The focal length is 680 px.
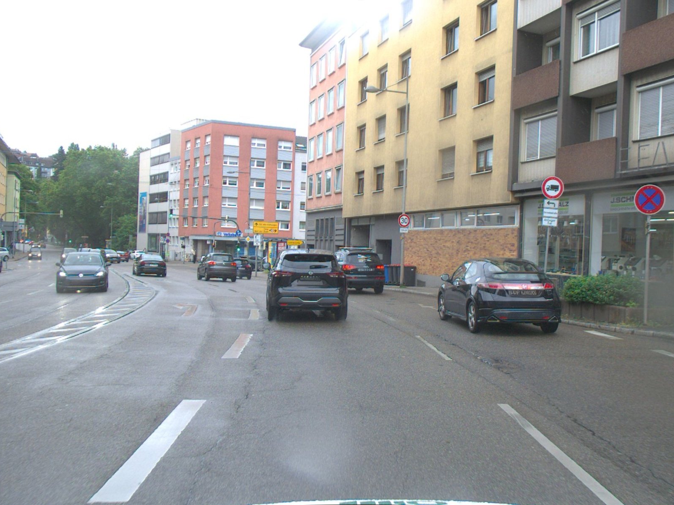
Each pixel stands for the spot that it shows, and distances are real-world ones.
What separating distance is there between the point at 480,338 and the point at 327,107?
40.2 metres

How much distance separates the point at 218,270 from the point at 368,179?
10241 millimetres

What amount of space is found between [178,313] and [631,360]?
1093 cm

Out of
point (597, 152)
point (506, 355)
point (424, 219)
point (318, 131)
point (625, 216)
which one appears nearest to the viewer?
point (506, 355)

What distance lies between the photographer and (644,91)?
19839 millimetres

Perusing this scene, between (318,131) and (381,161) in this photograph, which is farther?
(318,131)

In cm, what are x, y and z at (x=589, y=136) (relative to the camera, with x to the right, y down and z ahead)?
(870, -380, 2318)

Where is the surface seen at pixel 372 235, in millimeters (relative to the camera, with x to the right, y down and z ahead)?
(2208, -972, 41954)

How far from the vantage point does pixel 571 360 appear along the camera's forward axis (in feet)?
32.1

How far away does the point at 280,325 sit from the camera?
14.6 m

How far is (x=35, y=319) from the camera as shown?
617 inches

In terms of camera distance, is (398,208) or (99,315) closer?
(99,315)

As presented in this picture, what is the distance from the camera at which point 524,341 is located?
12050 millimetres

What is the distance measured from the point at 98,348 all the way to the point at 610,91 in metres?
18.5

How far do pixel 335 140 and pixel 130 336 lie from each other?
37598 millimetres

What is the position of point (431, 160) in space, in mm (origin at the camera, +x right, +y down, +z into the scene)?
(4589, -4257, 32806)

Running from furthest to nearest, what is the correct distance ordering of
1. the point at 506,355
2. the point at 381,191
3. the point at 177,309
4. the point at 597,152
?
1. the point at 381,191
2. the point at 597,152
3. the point at 177,309
4. the point at 506,355

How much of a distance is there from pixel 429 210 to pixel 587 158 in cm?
1288

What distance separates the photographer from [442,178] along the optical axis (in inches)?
1262

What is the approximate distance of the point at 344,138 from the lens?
152ft

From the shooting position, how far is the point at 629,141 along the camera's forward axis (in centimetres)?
2005

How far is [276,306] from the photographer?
1475cm
